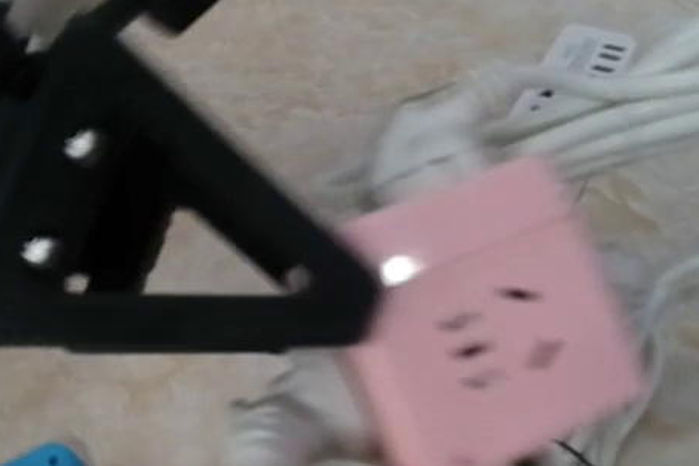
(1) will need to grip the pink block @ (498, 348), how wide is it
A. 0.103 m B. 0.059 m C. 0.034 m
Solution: B.
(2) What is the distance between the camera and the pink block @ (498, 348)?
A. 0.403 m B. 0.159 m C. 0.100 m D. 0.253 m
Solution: B.
